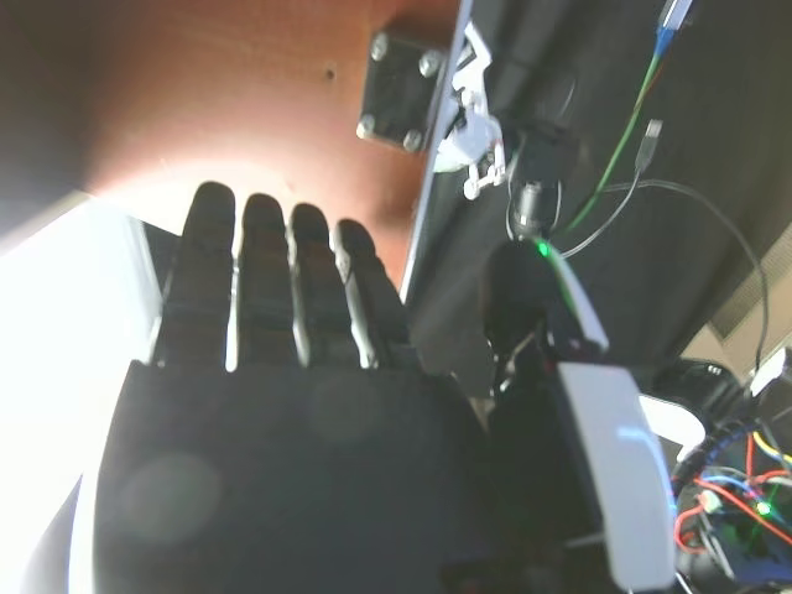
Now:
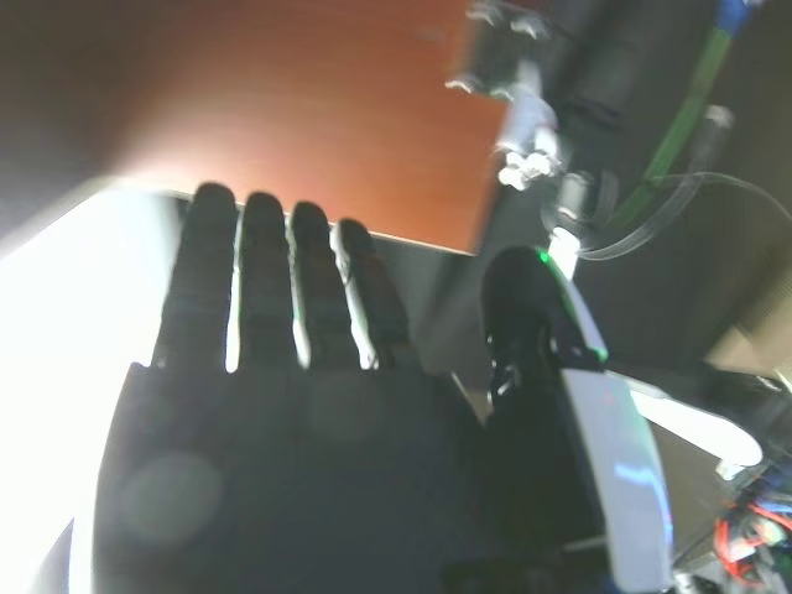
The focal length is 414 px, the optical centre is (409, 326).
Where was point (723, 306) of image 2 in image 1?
[679, 306]
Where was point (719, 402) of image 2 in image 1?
[666, 388]
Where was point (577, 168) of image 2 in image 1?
[525, 179]
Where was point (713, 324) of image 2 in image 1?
[671, 324]
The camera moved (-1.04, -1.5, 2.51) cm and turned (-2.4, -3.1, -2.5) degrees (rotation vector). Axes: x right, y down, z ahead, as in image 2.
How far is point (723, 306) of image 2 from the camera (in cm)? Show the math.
Match in image 1: (679, 306)
Lens distortion: small
Corrected for the turn = (679, 306) rotated by (2.4, 3.1, 2.5) degrees = (714, 300)
Parallax in x = 714 - 723 = -9 px, too small to triangulate
Estimated depth ~ 102.2 cm
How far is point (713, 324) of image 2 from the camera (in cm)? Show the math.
Match in image 1: (671, 324)
Lens distortion: small
Corrected for the turn = (671, 324) rotated by (2.4, 3.1, 2.5) degrees = (704, 319)
Parallax in x = 704 - 713 = -9 px, too small to triangulate
Estimated depth ~ 104.9 cm
